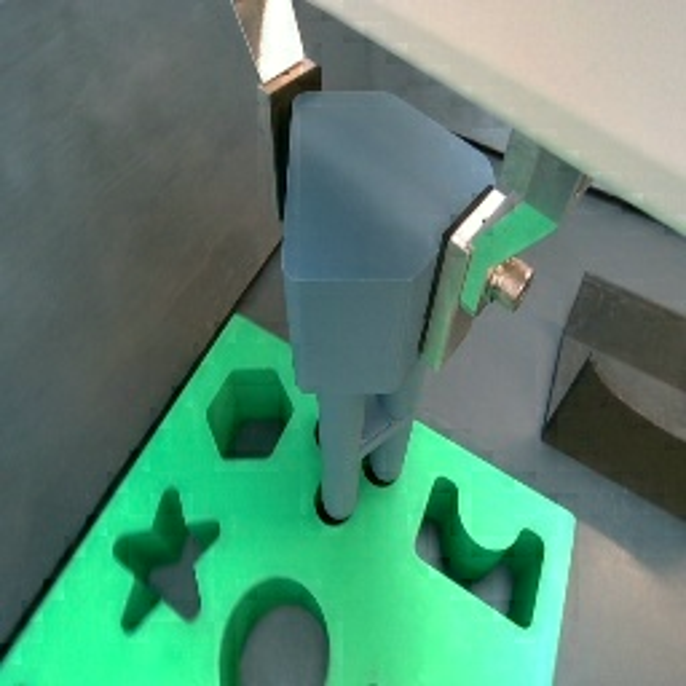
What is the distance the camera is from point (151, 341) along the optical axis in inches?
11.78

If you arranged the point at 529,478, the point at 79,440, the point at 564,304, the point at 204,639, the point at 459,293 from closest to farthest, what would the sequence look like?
the point at 459,293, the point at 204,639, the point at 79,440, the point at 529,478, the point at 564,304

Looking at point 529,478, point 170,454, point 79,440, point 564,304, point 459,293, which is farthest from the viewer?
point 564,304

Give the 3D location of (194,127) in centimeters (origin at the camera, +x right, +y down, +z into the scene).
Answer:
(-10.3, -12.0, 30.4)

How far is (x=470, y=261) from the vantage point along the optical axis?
0.121m

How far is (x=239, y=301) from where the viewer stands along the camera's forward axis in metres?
0.362

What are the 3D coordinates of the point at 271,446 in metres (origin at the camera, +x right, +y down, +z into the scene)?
(-0.044, 0.053, 0.297)

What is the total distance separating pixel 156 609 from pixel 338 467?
0.349ft

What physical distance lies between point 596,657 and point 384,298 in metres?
0.230

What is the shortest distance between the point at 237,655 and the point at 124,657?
5.6cm

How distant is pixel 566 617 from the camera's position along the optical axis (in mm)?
247

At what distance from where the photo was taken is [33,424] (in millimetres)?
238

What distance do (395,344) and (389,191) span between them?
3.6 cm

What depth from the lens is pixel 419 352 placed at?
0.503 feet

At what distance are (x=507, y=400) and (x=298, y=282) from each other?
9.76 inches

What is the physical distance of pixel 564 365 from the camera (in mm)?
322

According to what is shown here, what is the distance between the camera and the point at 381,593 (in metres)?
0.207

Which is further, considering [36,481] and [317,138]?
[36,481]

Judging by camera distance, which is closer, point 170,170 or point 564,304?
point 170,170

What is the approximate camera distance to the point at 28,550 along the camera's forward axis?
0.244 meters

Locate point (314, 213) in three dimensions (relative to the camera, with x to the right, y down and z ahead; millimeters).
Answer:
(-6, -29, 121)

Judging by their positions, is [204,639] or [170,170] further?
[170,170]

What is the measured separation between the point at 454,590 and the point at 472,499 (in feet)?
0.128
